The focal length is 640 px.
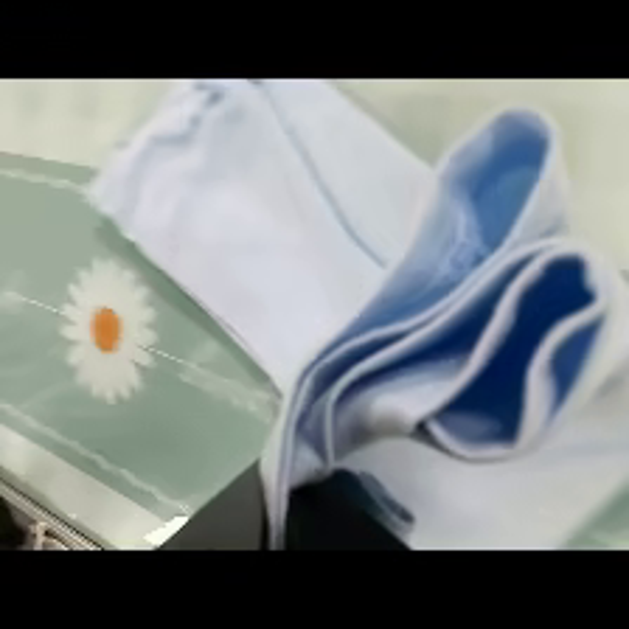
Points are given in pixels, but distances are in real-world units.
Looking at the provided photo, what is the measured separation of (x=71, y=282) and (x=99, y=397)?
11.4 cm

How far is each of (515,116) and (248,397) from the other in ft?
0.859

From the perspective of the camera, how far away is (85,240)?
596 millimetres

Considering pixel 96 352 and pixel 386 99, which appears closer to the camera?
pixel 386 99

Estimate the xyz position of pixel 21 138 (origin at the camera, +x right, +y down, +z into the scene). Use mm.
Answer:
(-252, -211, 645)

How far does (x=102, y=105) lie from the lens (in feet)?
1.887

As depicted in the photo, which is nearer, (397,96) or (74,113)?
(397,96)

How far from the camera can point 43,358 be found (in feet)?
2.098

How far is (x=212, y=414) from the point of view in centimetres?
51.5

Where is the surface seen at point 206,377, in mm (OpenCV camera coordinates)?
(-54, 23, 518)

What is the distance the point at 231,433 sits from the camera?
19.77 inches

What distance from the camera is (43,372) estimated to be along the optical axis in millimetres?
641

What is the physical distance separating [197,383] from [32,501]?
0.258m

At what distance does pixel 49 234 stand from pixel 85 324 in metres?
0.102

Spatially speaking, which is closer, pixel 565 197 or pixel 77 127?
pixel 565 197

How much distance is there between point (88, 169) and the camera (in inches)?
23.25

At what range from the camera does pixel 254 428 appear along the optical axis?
1.604 ft

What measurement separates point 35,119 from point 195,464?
0.375m

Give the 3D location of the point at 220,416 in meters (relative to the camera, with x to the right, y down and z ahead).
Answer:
(-0.042, 0.054, 0.509)

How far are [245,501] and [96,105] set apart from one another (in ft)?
1.694

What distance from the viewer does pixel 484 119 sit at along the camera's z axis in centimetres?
38.2
